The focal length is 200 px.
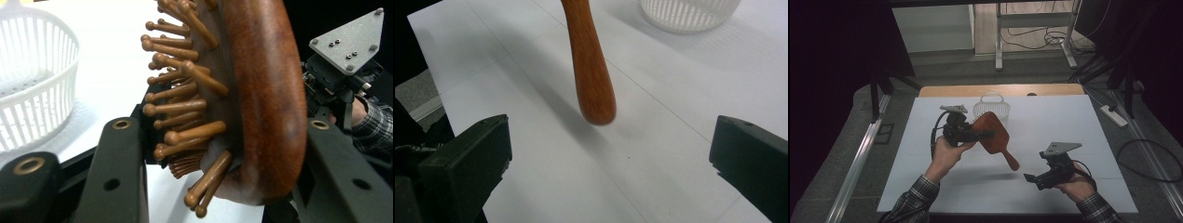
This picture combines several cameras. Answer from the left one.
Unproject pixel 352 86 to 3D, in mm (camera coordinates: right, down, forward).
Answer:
(169, -27, 218)

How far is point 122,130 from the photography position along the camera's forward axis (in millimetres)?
79

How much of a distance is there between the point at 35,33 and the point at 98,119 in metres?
0.12

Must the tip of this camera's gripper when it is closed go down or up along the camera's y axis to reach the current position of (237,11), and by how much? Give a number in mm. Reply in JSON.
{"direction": "up", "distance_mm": 24}

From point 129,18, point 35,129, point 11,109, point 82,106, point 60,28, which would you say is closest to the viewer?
point 11,109

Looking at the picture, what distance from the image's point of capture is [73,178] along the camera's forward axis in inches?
2.80

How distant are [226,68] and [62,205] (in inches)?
2.87

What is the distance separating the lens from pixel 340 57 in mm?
199

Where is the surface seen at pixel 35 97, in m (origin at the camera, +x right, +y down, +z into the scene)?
(-0.133, -0.012, 0.164)

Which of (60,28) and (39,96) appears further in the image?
(60,28)

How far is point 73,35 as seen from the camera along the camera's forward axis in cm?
21.4

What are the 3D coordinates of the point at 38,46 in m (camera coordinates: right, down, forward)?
(-0.186, -0.077, 0.234)

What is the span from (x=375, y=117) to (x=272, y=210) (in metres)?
0.20

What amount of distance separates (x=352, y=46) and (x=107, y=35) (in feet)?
1.21

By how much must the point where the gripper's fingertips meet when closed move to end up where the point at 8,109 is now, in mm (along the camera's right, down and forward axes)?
(-153, 3, 49)

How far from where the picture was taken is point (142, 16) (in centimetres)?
45.9

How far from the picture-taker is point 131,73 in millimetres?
344

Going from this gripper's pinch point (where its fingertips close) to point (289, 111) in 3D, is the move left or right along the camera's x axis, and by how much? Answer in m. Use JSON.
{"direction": "right", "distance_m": 0.020}

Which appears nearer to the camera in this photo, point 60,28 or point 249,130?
point 249,130

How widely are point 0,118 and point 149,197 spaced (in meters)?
0.16

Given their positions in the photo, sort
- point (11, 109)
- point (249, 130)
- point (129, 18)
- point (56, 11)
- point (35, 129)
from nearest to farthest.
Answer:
point (249, 130), point (11, 109), point (35, 129), point (56, 11), point (129, 18)

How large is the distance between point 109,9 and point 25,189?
1.478 ft

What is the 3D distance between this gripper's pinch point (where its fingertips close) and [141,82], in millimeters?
259

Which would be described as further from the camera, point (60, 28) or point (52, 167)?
point (60, 28)

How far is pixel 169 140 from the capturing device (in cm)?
7.2

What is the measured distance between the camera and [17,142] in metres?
0.20

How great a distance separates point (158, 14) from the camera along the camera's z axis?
0.50m
